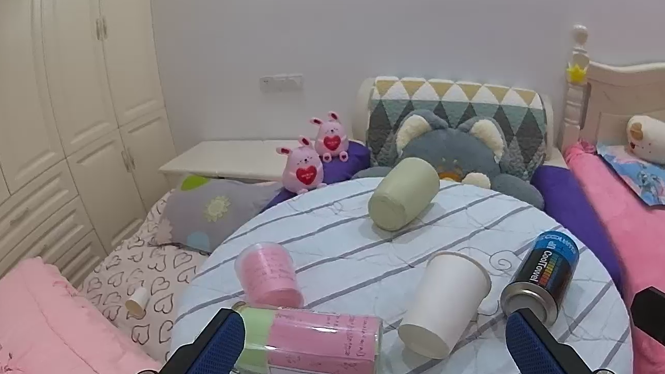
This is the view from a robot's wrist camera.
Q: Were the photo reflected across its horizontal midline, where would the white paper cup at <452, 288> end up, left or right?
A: right
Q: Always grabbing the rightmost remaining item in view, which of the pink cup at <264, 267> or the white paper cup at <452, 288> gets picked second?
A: the pink cup
